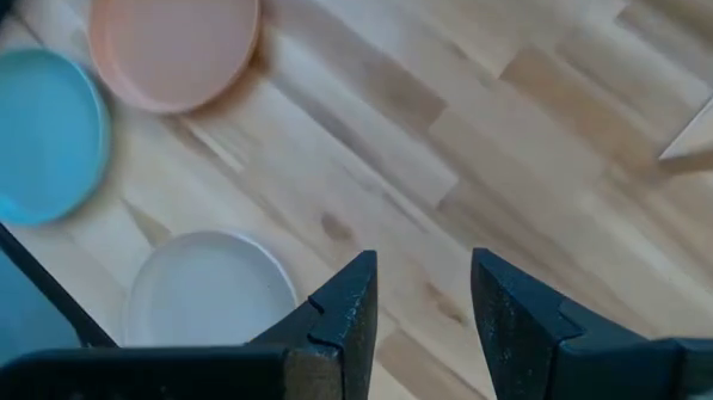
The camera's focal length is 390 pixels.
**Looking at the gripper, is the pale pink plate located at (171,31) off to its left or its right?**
Left.

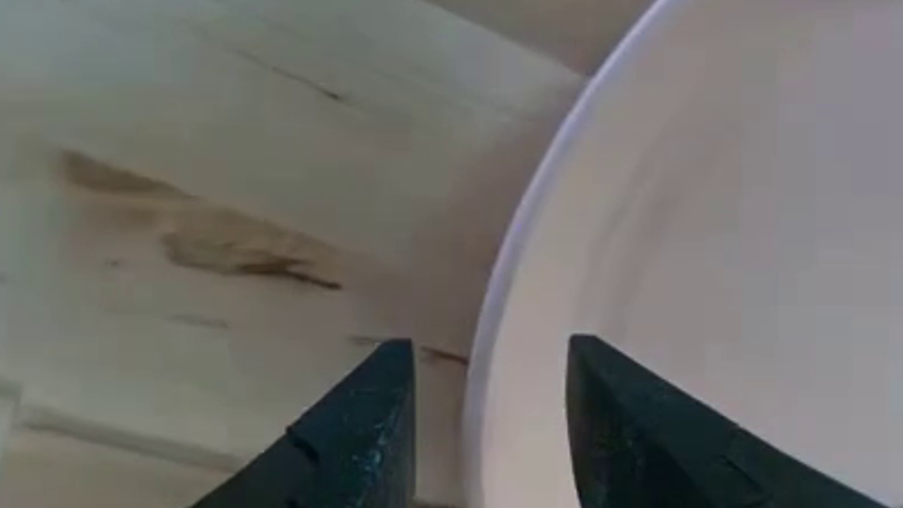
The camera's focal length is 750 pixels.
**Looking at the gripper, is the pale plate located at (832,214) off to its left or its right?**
Right.

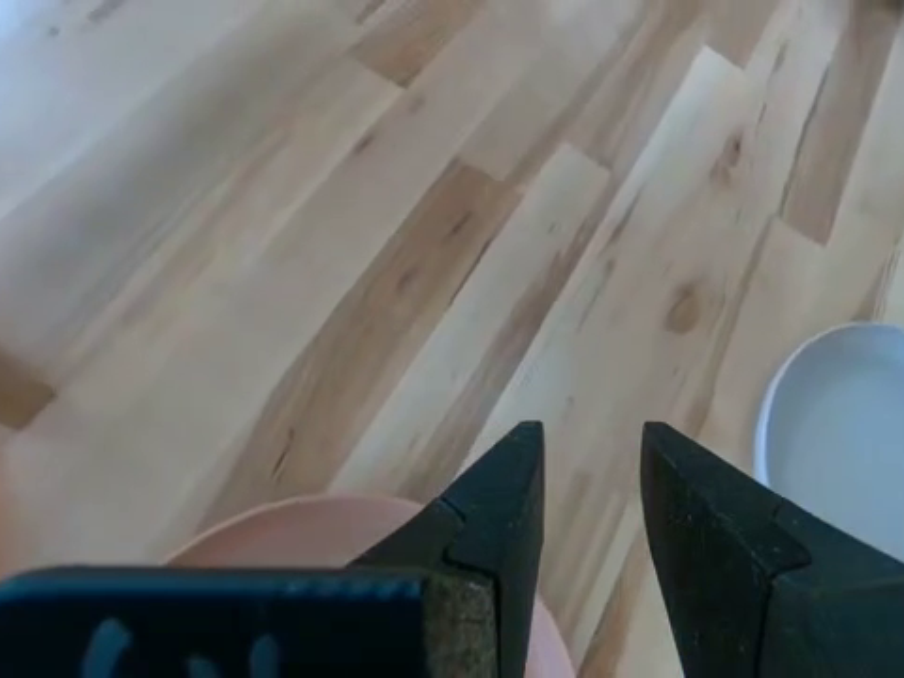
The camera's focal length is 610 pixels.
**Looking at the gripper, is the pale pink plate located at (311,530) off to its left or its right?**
Left.

